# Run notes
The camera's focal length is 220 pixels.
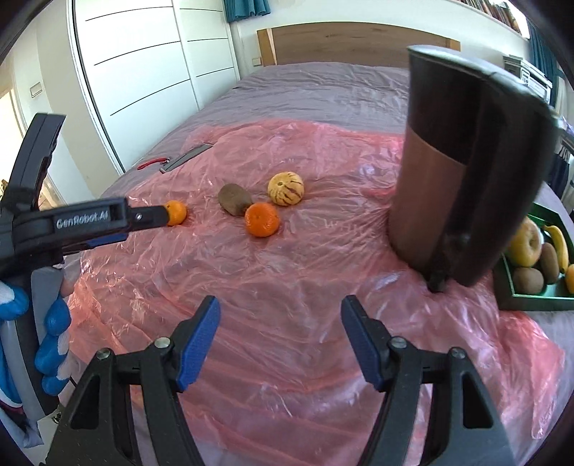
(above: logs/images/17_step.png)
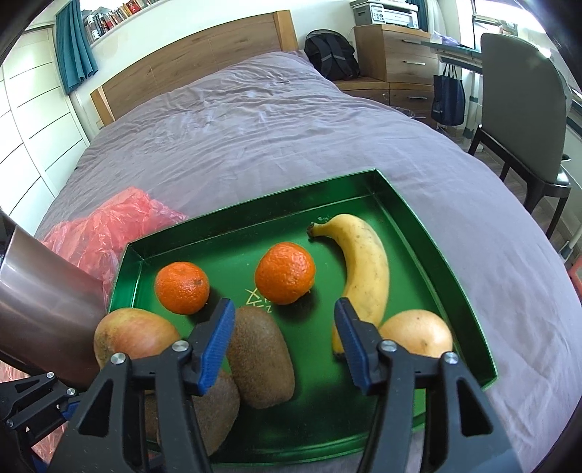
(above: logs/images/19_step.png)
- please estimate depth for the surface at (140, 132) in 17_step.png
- 86.1 centimeters
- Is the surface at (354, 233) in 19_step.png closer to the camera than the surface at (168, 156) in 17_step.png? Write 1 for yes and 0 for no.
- 1
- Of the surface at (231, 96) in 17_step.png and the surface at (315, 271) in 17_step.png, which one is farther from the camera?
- The surface at (231, 96) in 17_step.png
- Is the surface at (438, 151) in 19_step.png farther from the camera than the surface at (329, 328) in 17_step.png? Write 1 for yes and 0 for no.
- 1
